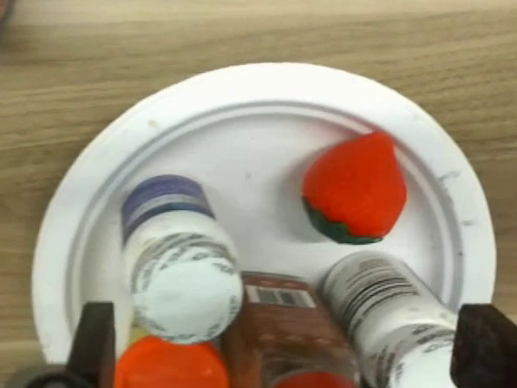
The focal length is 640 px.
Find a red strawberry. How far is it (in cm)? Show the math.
Location: (357, 186)
Endpoints: (304, 207), (403, 177)
Apparent span = √((403 - 304)² + (207 - 177)²) = 103 px
True span ≈ 4.1 cm
Distance = focal length × true span / apparent span = 640 × 4.1 / 103 = 25.5 cm
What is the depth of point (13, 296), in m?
0.316
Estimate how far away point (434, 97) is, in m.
0.291
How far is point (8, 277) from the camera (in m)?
0.313
